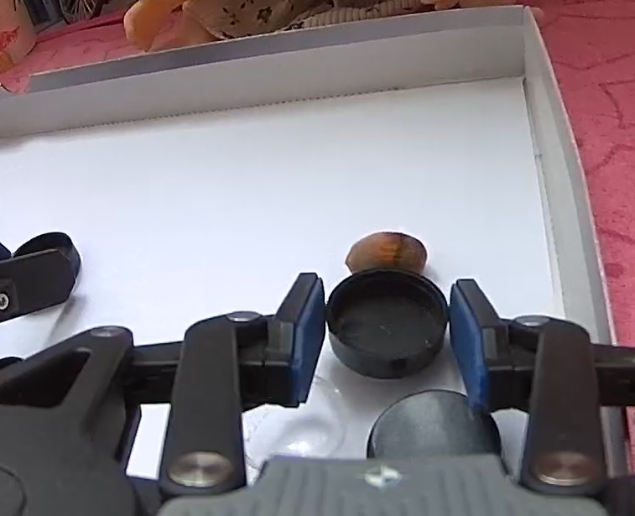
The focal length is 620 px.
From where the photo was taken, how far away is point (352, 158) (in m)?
0.238

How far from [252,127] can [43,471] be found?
0.729 feet

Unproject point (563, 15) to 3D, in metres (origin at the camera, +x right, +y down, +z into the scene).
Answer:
(0.121, -0.117, 0.274)

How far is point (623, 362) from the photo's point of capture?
3.41 inches

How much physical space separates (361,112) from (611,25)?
13.1cm

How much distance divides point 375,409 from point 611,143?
0.132m

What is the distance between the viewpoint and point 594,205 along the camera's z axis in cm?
19.6

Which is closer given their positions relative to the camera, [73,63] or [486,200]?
[486,200]

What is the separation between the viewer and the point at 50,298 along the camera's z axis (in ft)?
0.673

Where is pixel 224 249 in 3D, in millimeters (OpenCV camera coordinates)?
(-33, -3, 224)

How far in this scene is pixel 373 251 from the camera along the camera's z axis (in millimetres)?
188

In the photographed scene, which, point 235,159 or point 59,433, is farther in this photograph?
point 235,159

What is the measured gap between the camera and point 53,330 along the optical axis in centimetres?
21.7

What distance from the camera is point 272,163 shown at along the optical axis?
0.248m

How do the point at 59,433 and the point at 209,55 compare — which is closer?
the point at 59,433

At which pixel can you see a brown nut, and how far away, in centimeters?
[387, 252], 18.7 centimeters

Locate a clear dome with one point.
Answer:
[309, 432]

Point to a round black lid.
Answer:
[389, 329]

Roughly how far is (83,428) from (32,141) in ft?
0.928

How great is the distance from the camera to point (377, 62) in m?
0.251
